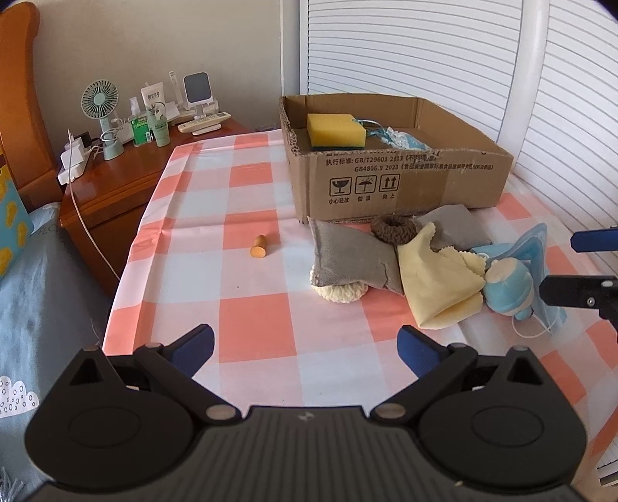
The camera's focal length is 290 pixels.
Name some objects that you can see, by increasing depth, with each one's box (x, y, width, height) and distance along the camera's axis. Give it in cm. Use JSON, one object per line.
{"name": "yellow cloth", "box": [398, 222, 87, 107], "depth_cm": 18.8}
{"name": "blue face mask", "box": [471, 223, 96, 111], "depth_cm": 20.4}
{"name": "gray cloth pouch", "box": [309, 219, 95, 76], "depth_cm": 21.5}
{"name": "brown hair scrunchie", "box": [371, 215, 46, 31], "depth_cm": 24.0}
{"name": "small orange cork", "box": [250, 235, 17, 23], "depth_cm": 24.8}
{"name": "cardboard box", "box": [280, 94, 233, 129], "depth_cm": 24.9}
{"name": "gray cloth pouch", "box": [414, 205, 78, 46], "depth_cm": 25.0}
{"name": "yellow sponge", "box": [307, 114, 59, 35], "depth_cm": 33.5}
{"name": "blue face mask", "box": [356, 119, 74, 32], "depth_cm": 33.8}
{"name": "green desk fan", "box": [81, 80, 43, 80], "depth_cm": 47.7}
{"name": "white power strip", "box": [57, 148, 35, 37], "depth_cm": 50.2}
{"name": "green tube", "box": [147, 102, 23, 45], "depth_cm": 54.8}

